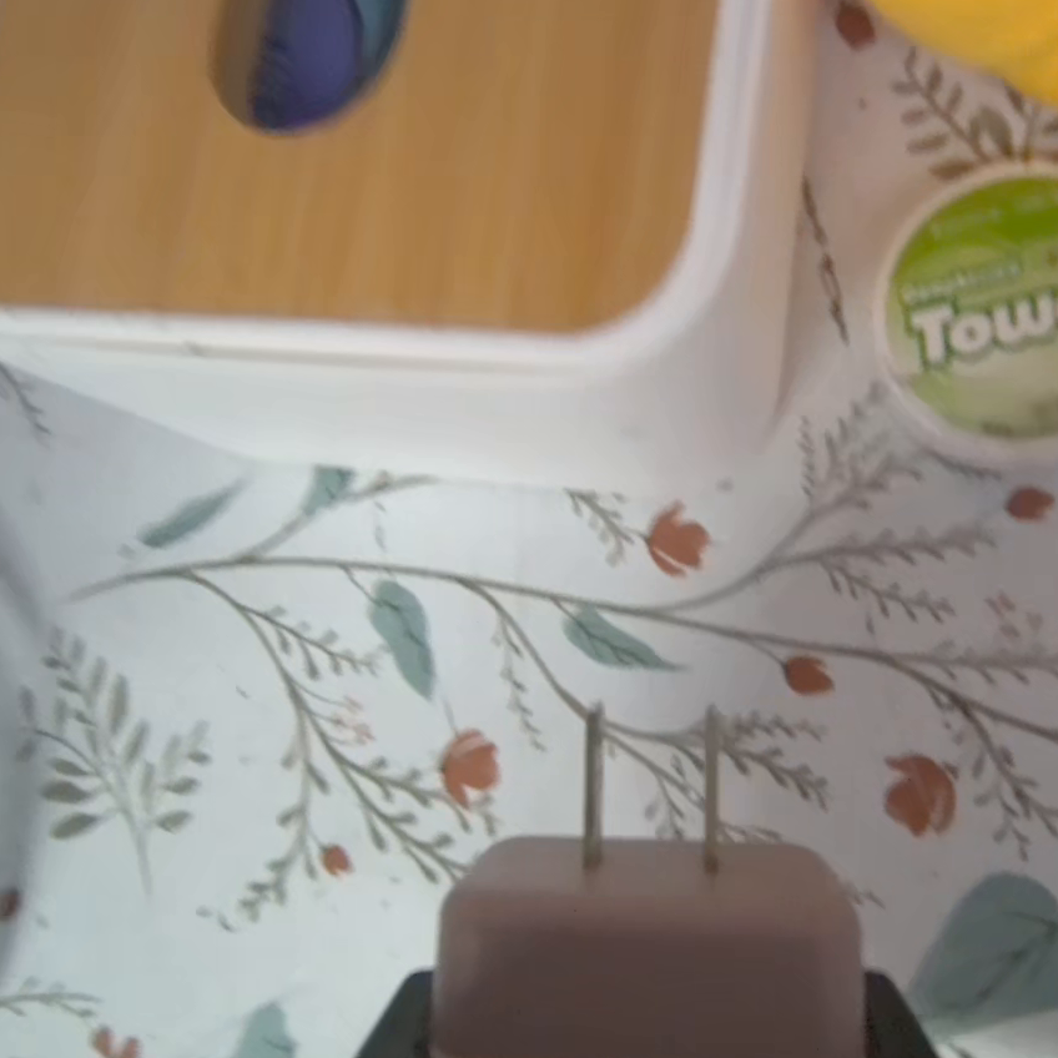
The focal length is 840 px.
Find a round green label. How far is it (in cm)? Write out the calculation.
Location: (1033, 297)
Endpoints: (996, 180), (1056, 437)
Size in the image = sqrt((1056 - 996)^2 + (437 - 180)^2) = 264 px
Real size ≈ 4.1 cm
Depth = focal length * real size / size in the image = 840 * 4.1 / 264 = 13.0 cm
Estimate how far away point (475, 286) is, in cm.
9.9
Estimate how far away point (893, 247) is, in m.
0.14
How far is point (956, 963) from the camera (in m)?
0.13
